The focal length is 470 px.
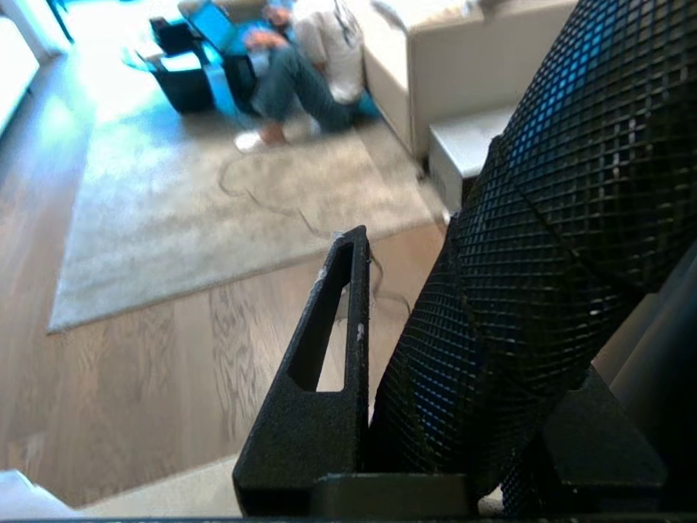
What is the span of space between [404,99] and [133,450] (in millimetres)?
1544

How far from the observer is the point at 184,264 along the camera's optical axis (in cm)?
195.0

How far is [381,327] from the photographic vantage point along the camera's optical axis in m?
1.557

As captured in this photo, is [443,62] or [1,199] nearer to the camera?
[443,62]

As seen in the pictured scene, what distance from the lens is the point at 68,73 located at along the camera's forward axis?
11.835 feet

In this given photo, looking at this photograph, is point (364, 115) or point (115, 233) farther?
point (364, 115)

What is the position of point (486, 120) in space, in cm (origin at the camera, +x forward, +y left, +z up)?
(190.8, -57.1, 58.2)

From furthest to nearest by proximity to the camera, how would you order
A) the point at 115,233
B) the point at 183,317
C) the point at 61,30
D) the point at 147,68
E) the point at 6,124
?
the point at 61,30 > the point at 6,124 > the point at 147,68 > the point at 115,233 > the point at 183,317

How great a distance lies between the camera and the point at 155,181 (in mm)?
2418

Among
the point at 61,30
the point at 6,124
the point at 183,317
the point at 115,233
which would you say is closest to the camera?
the point at 183,317

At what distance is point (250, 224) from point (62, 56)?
301.9 centimetres

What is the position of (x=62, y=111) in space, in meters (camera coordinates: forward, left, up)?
(3.173, 1.861, 0.977)

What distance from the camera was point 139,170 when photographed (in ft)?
8.264

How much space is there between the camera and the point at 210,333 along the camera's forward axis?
1.679 meters

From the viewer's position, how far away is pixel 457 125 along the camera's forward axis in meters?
1.910

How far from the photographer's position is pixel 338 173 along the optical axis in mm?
2214

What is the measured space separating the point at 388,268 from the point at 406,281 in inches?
3.72

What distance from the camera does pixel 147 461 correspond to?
139.4cm

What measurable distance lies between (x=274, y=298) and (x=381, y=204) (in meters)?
0.623

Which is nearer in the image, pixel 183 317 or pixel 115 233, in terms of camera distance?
pixel 183 317

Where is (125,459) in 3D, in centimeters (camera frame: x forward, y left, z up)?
(140.9, 65.6, -58.4)

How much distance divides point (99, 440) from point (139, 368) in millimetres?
249

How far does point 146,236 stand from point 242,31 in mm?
1145
